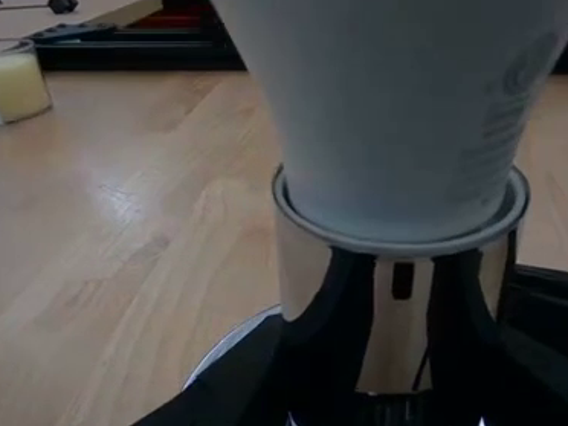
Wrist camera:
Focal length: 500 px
Question: Up or down in my own frame, to aim at the shiny silver socket at x=396, y=301?
1. up
2. down
Answer: 1

